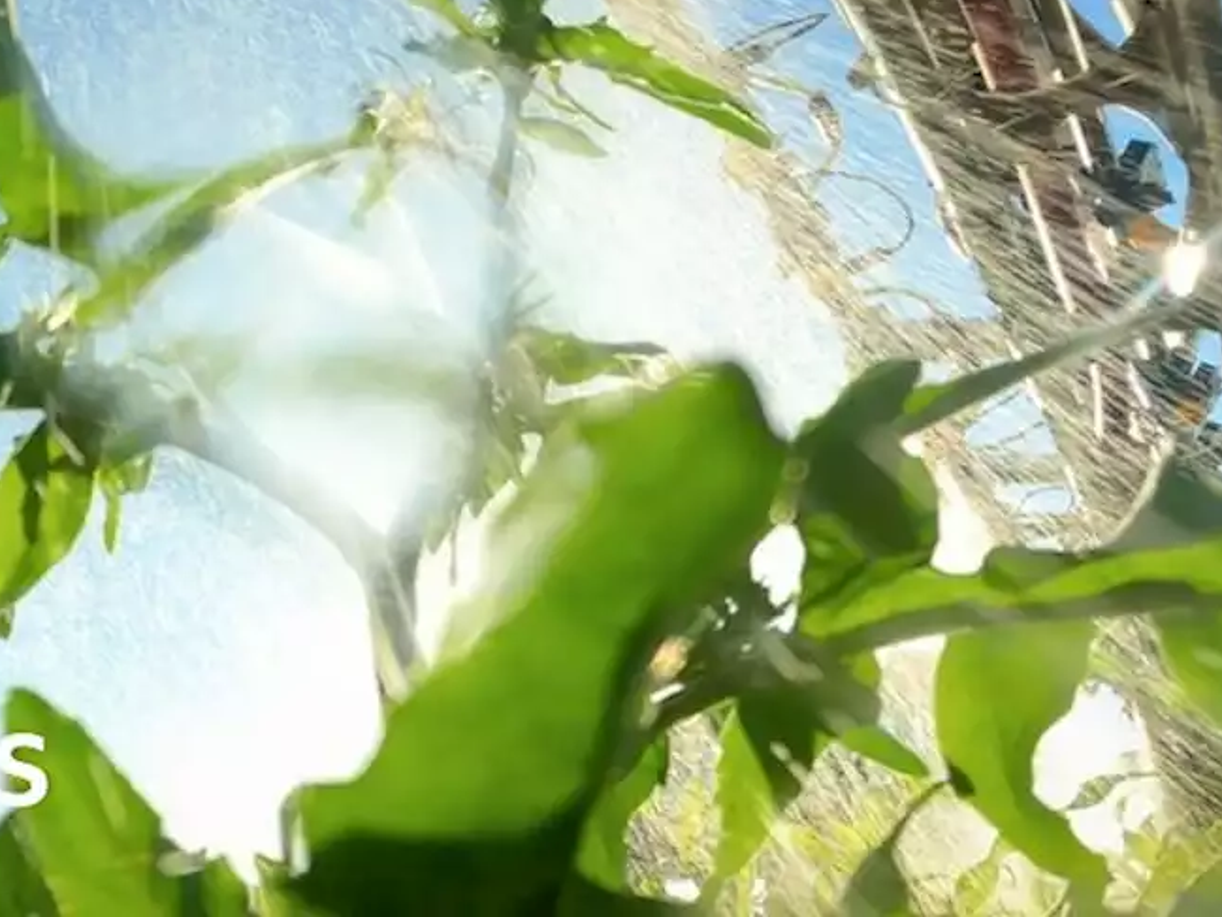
**Who's closer to the camera, the plant stem at <223, 450> or the green leaf at <550, 658>?**
the green leaf

**How much distance separates the camera from the point at <1192, 571>?**
It's roughly 421 mm from the lens.

**Report the depth value at the point at <104, 196>.**
I'd say 566 mm.

**The point at <867, 584> and the point at <663, 505>: which is further from the camera?**
I think the point at <867, 584>.

**Based on this photo, what's the distance between the plant stem at <223, 450> and the green leaf at <550, 658>?**
Best guess: 195 mm.

